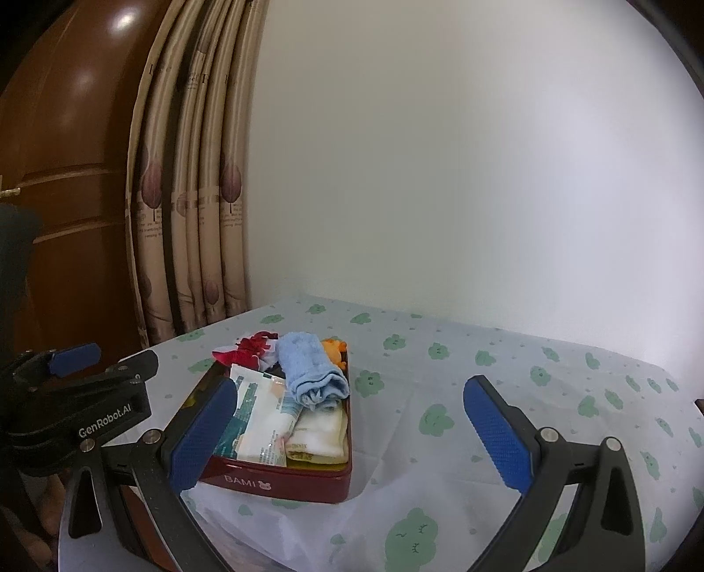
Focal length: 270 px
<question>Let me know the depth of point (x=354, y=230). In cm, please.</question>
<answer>71.7 centimetres</answer>
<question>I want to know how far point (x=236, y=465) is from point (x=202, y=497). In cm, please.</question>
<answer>7.5 centimetres</answer>
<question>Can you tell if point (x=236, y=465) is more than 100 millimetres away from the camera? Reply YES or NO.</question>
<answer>YES</answer>
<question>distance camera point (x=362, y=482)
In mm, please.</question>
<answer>224 millimetres</answer>
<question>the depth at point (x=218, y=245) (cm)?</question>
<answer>82.5 centimetres</answer>
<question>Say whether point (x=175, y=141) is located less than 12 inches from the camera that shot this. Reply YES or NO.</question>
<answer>NO</answer>
